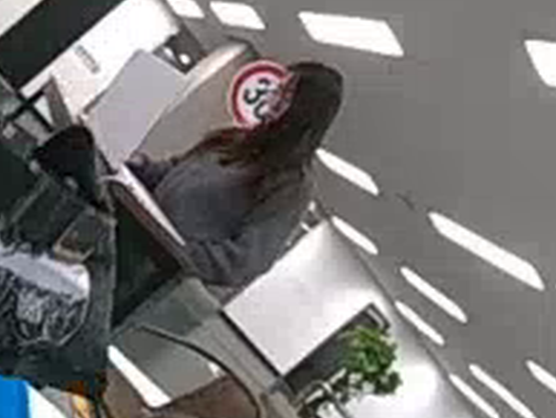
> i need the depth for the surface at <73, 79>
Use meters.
Roughly 6.590 m
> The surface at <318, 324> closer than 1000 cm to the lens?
Yep
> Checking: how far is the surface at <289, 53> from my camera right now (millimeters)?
Roughly 5509 mm
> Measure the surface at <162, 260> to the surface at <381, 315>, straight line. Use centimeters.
Roughly 677.9 cm
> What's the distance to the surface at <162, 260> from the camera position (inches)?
Roughly 52.6 in
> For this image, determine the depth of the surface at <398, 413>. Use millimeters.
Roughly 7710 mm
